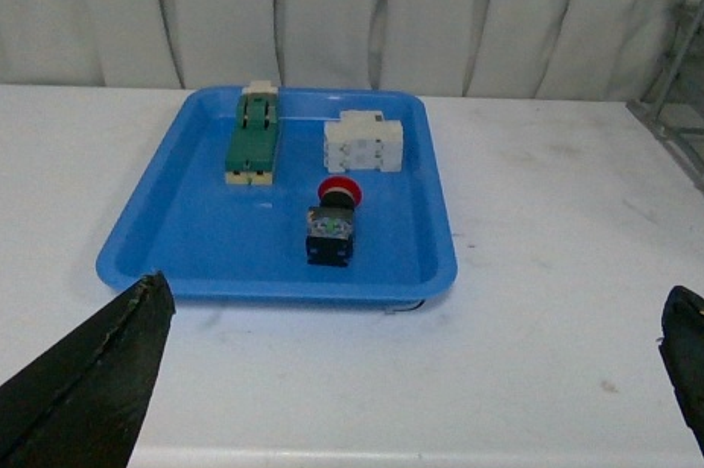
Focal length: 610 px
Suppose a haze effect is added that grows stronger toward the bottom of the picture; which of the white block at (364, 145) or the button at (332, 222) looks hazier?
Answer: the button
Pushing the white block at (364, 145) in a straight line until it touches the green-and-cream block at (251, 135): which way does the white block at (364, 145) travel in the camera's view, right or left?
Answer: left
